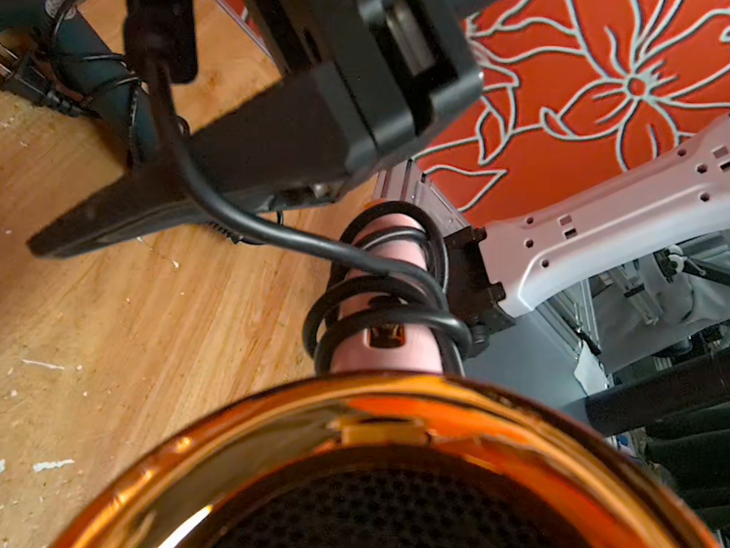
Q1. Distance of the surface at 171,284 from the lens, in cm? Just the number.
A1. 40.0

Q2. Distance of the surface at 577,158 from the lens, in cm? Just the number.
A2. 66.1

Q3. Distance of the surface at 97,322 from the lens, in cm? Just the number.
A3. 35.1

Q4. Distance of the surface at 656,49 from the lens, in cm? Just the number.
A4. 56.9

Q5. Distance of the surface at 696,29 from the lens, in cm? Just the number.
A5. 55.1

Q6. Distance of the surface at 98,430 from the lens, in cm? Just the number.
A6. 32.4

